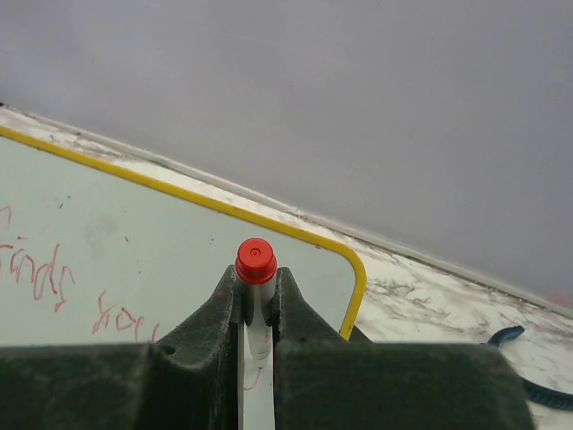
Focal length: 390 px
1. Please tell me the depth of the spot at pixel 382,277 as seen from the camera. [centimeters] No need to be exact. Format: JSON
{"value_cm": 55}
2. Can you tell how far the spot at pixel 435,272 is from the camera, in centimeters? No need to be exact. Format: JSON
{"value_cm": 60}
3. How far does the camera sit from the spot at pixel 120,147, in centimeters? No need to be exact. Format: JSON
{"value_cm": 70}
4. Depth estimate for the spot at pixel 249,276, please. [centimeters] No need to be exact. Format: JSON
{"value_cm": 11}
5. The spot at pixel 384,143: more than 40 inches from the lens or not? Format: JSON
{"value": false}
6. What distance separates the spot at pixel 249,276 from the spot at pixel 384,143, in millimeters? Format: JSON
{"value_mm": 526}
